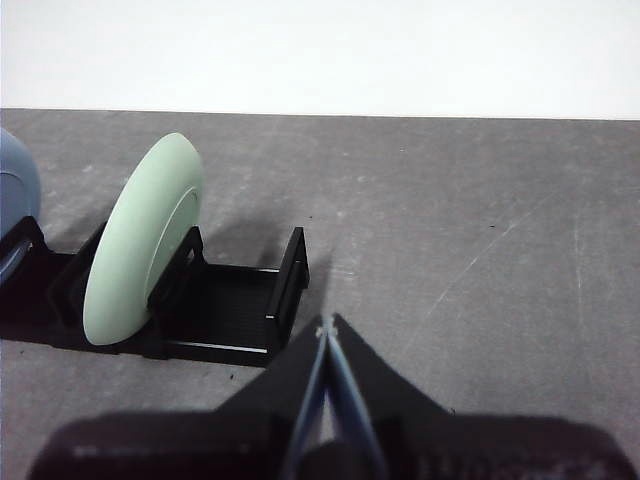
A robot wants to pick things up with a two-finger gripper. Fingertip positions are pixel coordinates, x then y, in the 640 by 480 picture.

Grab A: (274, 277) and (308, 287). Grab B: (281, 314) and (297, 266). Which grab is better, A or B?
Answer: A

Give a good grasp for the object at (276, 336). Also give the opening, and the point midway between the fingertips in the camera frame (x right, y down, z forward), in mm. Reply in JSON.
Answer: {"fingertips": [[268, 287], [309, 290]], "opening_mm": 40, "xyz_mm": [-37, 48, 424]}

